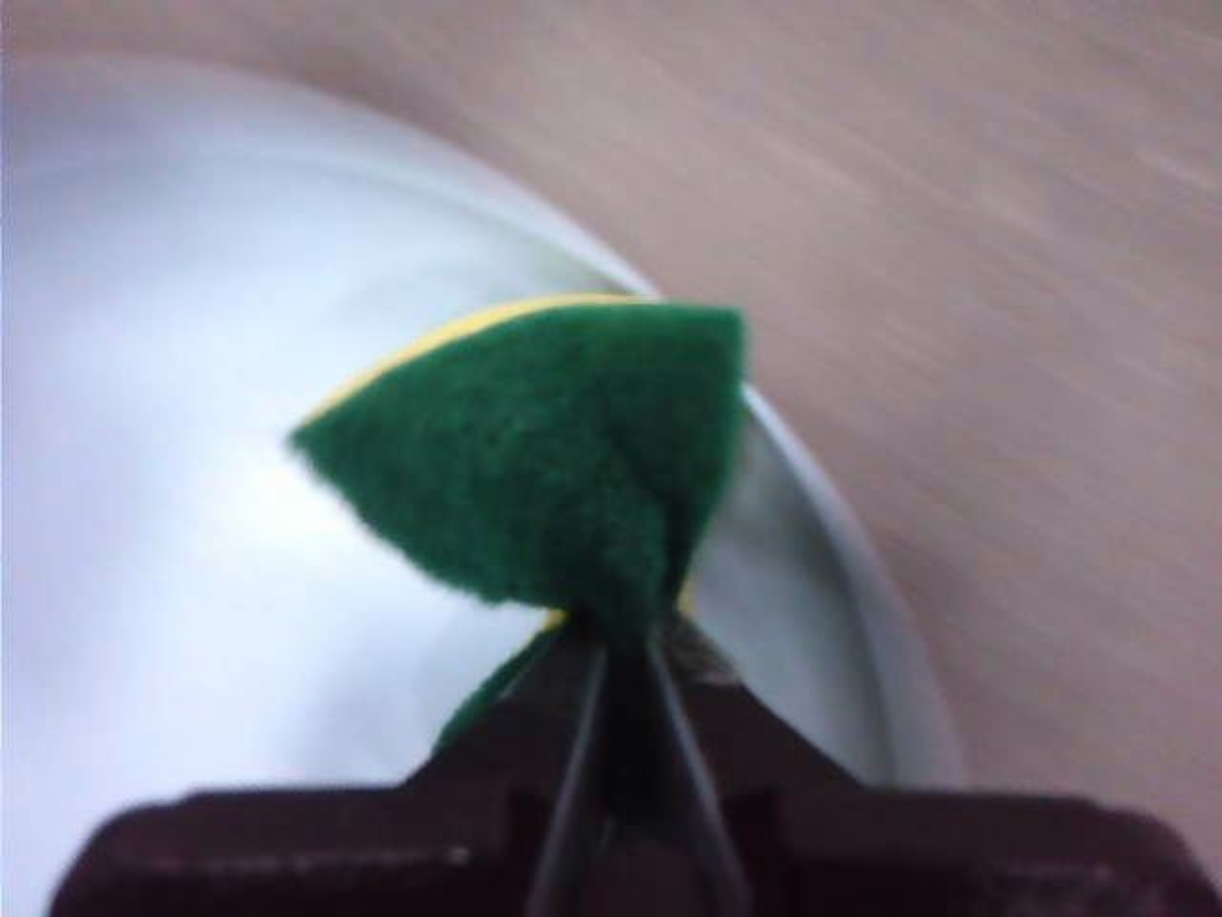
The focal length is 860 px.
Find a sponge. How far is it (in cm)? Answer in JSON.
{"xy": [541, 457], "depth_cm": 12.8}
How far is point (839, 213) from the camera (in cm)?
34.6
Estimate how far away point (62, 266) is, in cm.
28.4
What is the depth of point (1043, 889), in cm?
5.4
